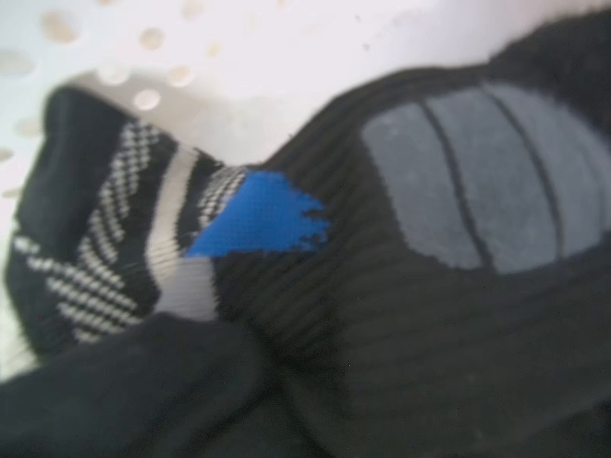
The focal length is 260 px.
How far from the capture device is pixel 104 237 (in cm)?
8.4

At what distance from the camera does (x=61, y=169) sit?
3.36 inches

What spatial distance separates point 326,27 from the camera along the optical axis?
9.7cm

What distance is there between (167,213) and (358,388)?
7.6 cm

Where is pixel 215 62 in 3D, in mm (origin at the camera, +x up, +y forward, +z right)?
(56, 97, -33)

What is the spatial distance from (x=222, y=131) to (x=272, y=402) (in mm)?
87

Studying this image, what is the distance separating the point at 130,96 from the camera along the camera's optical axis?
9.4 centimetres

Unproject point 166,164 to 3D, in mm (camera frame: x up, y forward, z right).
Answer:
(21, 92, -49)

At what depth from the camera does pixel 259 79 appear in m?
0.098

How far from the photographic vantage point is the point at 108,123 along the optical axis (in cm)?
9.1

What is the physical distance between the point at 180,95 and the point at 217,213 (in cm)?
4.6

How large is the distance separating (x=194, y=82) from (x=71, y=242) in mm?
65

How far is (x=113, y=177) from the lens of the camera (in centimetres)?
8.7

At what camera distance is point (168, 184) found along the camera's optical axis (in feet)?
0.296

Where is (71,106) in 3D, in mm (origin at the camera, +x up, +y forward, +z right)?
(38, 89, -79)

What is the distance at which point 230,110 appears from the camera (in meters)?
0.098
